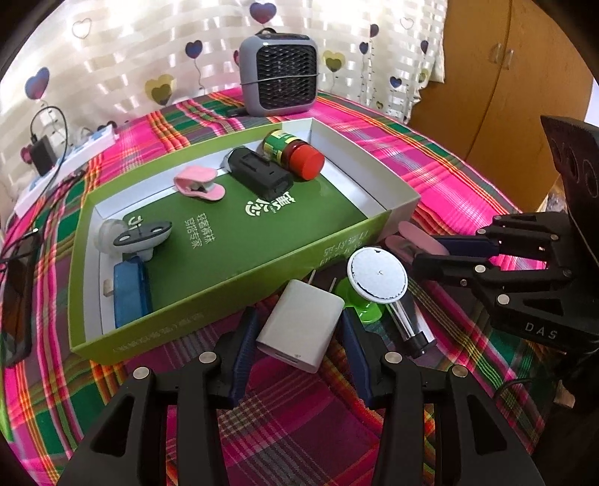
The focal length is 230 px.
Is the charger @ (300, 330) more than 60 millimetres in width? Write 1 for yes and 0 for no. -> 0
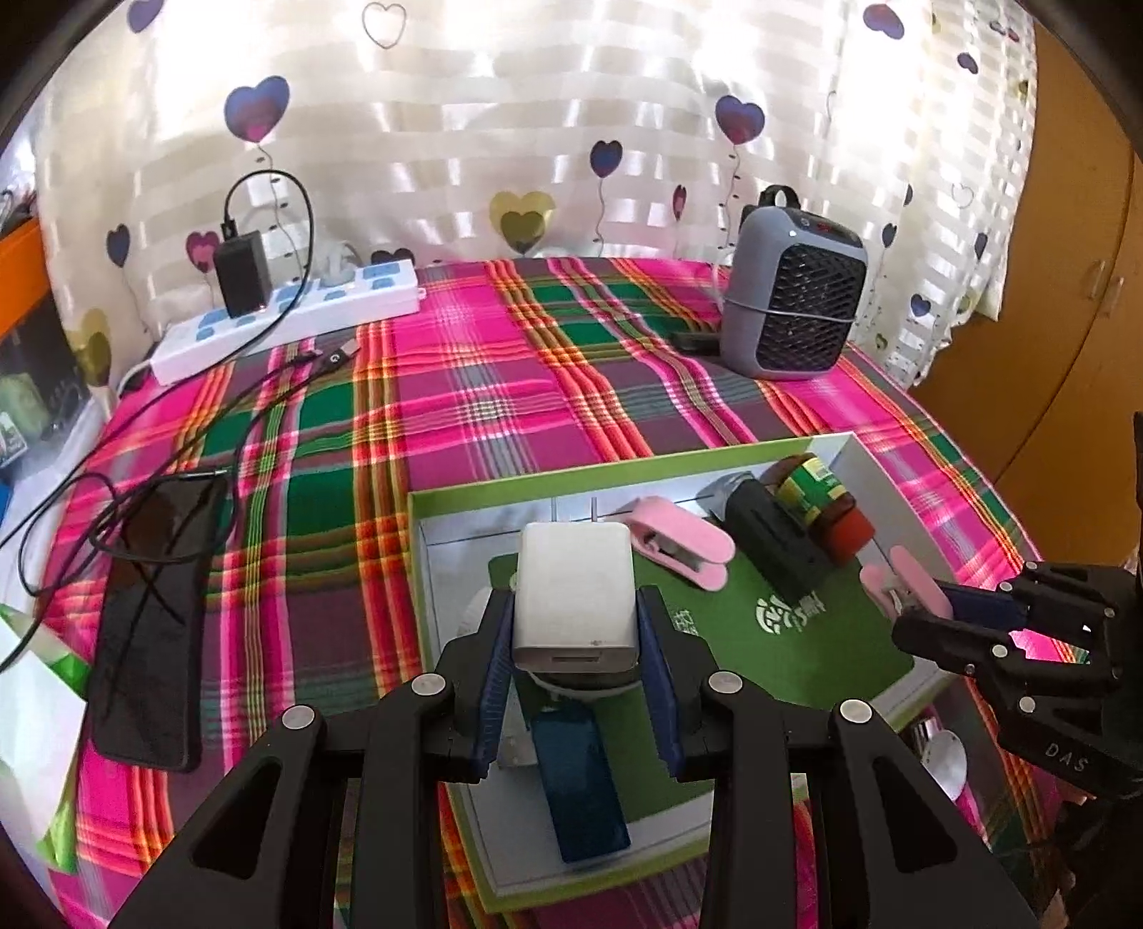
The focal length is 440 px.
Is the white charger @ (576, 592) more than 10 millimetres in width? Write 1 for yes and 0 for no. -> 1
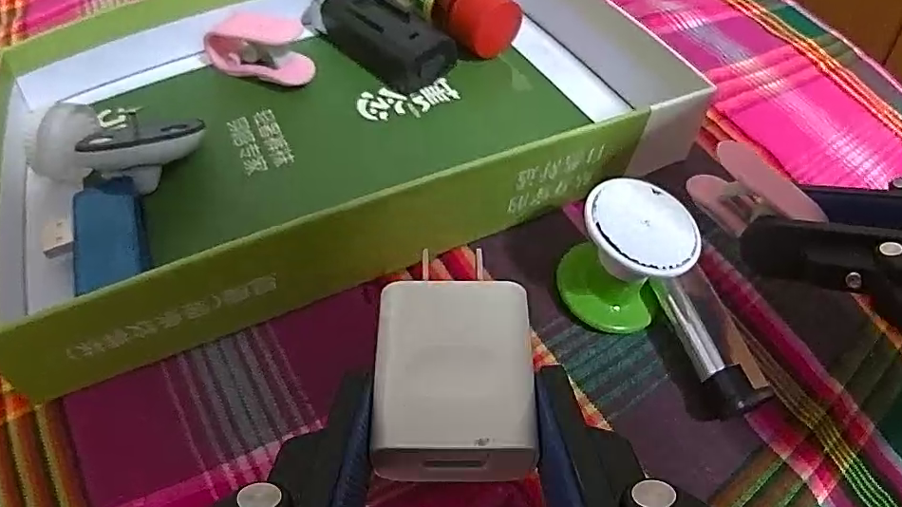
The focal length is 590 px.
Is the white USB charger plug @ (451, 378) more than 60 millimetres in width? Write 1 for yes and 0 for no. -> 0
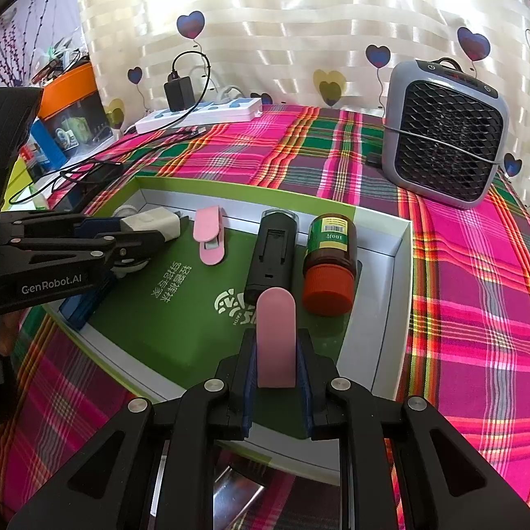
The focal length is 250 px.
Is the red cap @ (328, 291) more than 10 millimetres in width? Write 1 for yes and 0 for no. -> 1
